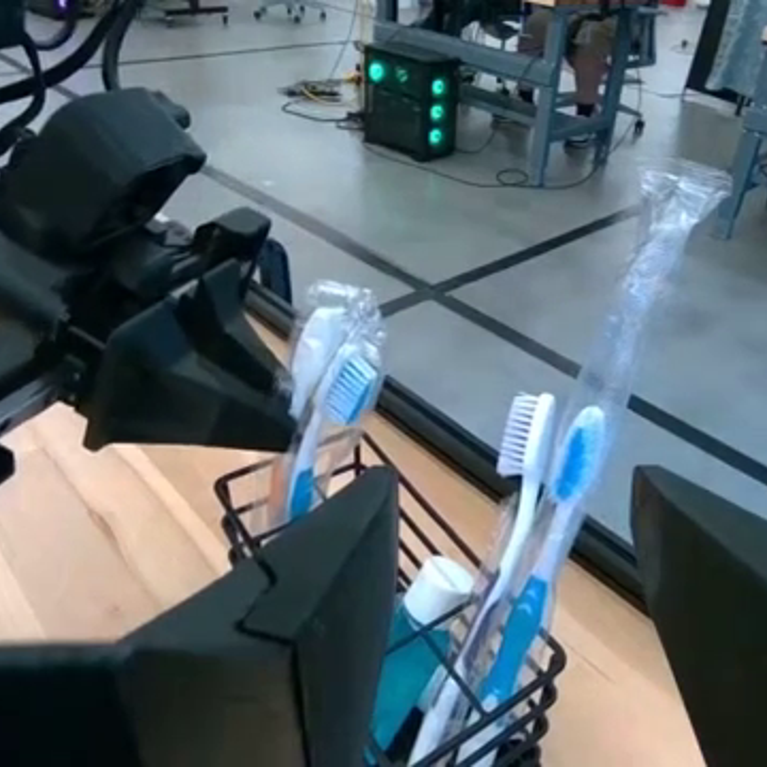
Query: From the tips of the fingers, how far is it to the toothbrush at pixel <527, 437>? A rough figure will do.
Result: roughly 14 cm
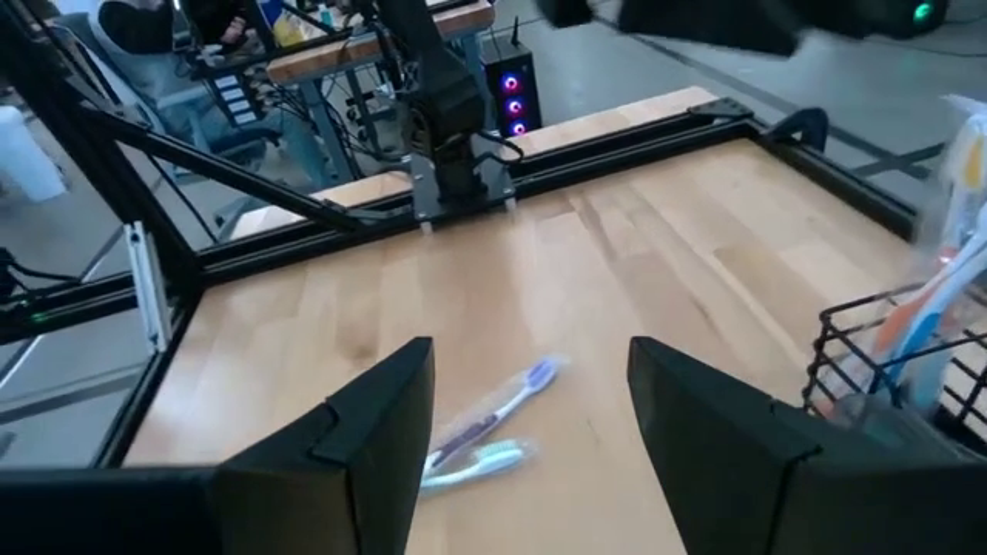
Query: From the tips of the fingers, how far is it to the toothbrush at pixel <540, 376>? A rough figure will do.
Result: roughly 29 cm
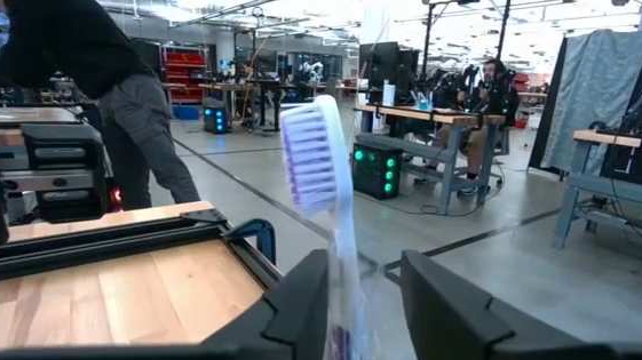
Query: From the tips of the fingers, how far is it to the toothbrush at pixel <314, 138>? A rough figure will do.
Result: roughly 4 cm
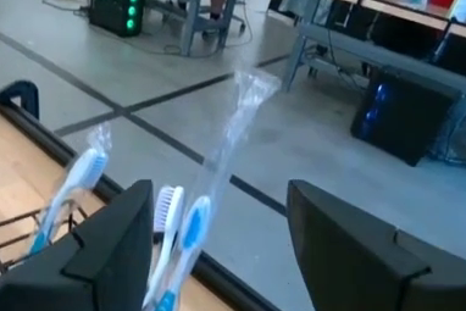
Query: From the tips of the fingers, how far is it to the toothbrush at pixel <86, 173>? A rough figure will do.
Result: roughly 16 cm
